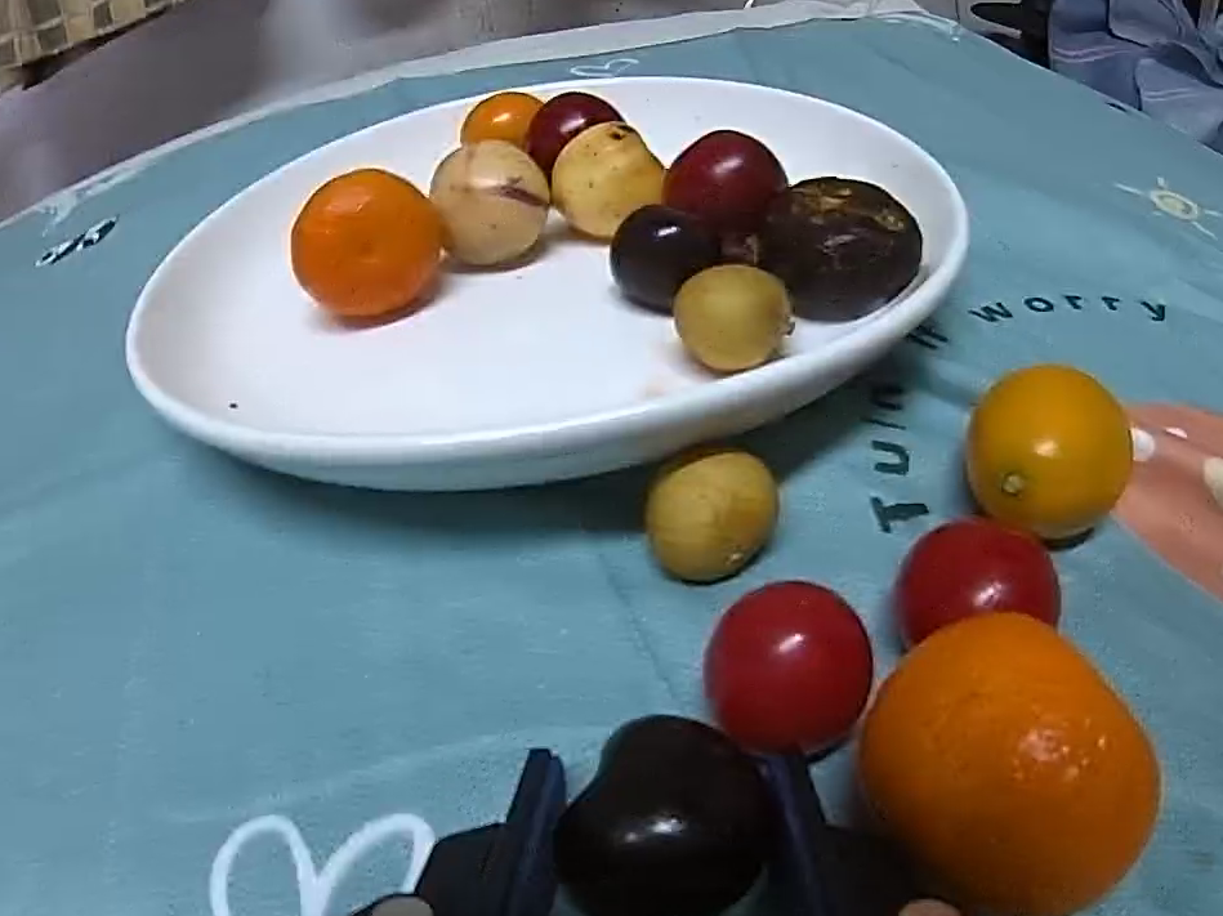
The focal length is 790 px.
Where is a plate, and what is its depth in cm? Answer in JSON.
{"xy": [521, 375], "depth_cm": 19.7}
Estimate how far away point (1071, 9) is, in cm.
74.7
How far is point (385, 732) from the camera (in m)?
0.137
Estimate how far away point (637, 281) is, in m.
0.203
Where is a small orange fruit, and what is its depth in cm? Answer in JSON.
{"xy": [1016, 776], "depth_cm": 8.6}
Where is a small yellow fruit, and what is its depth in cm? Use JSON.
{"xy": [714, 503], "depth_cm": 14.8}
